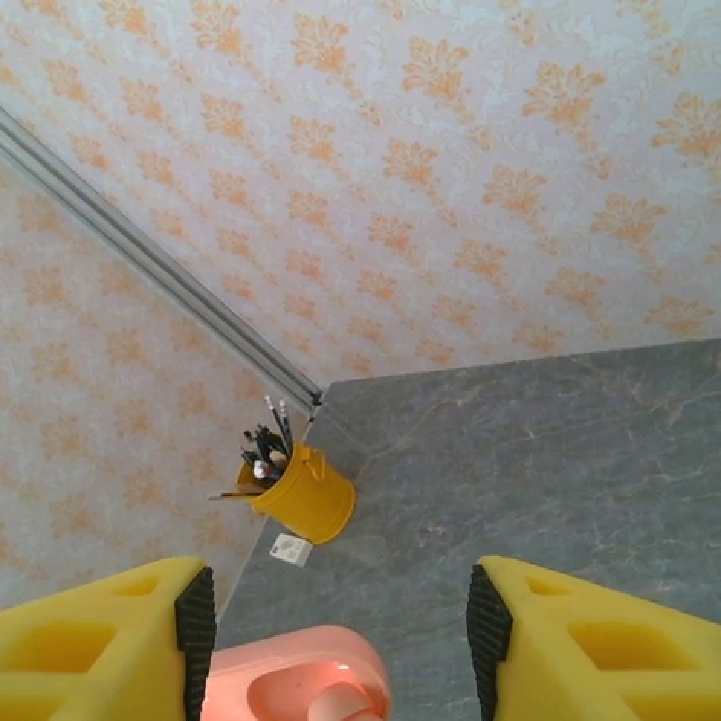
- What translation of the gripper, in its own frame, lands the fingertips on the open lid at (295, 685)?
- 11 millimeters left, then 58 millimeters down, then 23 millimeters forward
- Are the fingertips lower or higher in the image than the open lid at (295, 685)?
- Higher
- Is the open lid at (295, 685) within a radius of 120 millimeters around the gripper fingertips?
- Yes
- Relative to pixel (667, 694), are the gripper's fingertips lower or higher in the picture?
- Higher
